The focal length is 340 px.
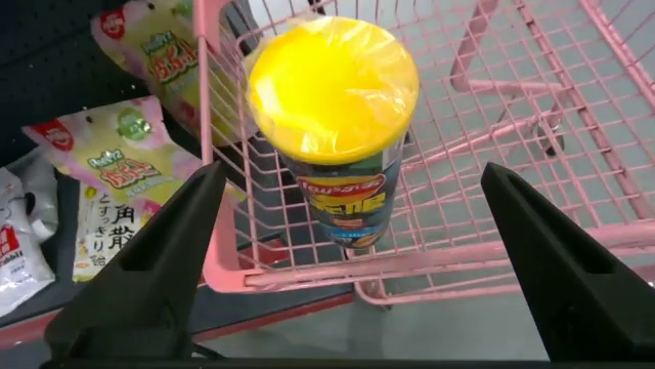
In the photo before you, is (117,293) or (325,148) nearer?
(117,293)

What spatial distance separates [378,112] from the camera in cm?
12.9

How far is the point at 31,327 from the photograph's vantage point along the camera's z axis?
0.534m

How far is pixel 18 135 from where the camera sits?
1.866ft

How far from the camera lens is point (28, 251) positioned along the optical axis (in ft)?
1.699

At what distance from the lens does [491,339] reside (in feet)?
2.594

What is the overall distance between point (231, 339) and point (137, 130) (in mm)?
757

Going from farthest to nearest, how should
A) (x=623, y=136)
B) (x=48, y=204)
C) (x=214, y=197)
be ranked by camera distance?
(x=623, y=136) > (x=48, y=204) > (x=214, y=197)

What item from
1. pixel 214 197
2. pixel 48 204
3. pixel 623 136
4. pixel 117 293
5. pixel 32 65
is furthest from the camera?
pixel 623 136

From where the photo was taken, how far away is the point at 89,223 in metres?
0.504

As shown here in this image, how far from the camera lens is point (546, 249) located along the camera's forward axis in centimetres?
8.6

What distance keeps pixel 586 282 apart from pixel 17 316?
717 millimetres

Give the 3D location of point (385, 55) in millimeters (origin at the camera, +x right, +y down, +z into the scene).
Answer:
(25, -54, 139)

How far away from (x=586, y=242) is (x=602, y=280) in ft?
0.042

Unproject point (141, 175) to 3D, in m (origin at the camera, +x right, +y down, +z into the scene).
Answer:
(-0.208, -0.011, 0.384)

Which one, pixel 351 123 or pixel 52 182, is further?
pixel 52 182

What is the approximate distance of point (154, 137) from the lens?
0.333 metres

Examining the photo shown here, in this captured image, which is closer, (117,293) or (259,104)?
(117,293)

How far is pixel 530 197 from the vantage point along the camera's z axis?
0.328ft

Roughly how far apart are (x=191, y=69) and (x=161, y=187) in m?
0.154

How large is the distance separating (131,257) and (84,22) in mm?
483

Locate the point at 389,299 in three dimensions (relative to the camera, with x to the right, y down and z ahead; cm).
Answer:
(14.7, 25.7, 75.6)

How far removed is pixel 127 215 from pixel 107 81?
0.205m
